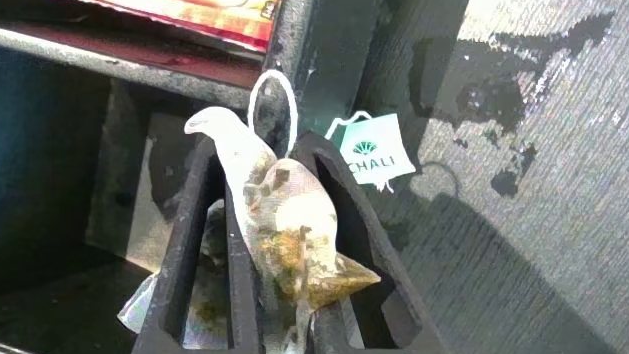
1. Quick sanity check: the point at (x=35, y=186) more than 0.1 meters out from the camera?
Yes.
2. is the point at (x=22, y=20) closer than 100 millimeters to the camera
No.
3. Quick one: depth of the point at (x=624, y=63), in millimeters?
About 182 millimeters.
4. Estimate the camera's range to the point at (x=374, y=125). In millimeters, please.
About 195 millimeters.
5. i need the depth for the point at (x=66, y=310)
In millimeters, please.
About 178 millimeters.
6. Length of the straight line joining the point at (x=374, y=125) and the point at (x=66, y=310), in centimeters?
About 10.4 centimeters.
